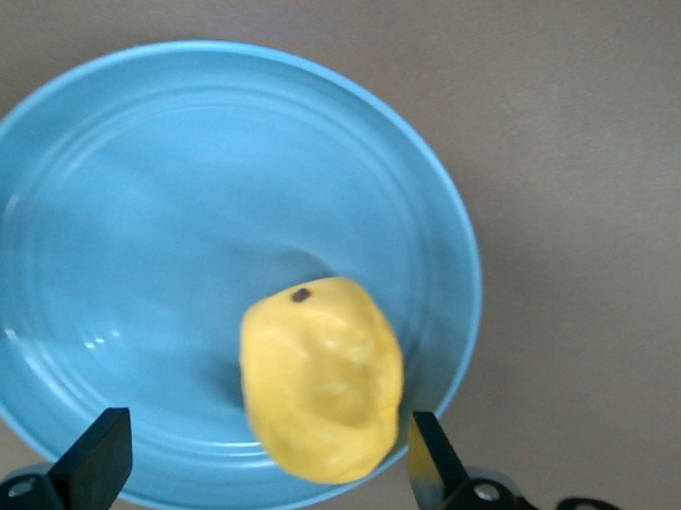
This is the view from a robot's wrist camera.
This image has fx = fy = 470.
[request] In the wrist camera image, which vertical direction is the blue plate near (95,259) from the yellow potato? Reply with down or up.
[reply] up
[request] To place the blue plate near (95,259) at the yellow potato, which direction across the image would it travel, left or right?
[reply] right
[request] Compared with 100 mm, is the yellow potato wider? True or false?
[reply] false
